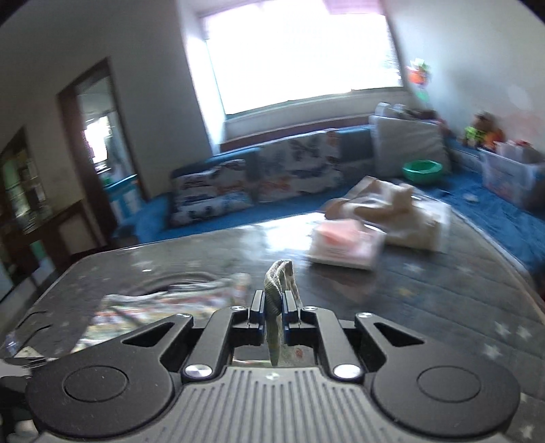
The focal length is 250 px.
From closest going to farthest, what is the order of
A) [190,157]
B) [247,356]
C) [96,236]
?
[247,356]
[190,157]
[96,236]

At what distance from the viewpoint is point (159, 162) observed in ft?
6.779

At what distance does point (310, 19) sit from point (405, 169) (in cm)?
209.4

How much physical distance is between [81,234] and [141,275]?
108.85 inches

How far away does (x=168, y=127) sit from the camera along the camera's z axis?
1931mm

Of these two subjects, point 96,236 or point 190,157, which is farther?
point 96,236

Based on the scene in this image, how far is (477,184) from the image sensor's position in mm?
1199

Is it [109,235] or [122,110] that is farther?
[109,235]

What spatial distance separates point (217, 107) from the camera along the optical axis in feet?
7.751

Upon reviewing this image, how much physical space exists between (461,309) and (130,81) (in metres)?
2.606

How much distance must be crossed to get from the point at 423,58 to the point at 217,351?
278.1 centimetres

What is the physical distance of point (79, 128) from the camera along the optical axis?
79.95 inches

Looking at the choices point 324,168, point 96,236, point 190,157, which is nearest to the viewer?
point 324,168

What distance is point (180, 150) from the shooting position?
6.622ft

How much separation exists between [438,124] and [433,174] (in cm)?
74.7

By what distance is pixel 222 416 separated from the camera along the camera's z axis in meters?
0.038

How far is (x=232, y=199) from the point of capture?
70.76 inches

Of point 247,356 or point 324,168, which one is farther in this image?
point 324,168

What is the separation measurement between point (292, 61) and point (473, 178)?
7.071 ft

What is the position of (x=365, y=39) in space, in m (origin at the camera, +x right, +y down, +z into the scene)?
(1.053, -2.222, 2.078)

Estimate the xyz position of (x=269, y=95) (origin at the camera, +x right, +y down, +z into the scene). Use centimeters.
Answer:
(-2.9, -153.4, 248.3)

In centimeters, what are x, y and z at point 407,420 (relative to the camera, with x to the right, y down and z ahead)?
(2.6, 3.5, 3.3)

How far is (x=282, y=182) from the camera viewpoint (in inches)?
71.32
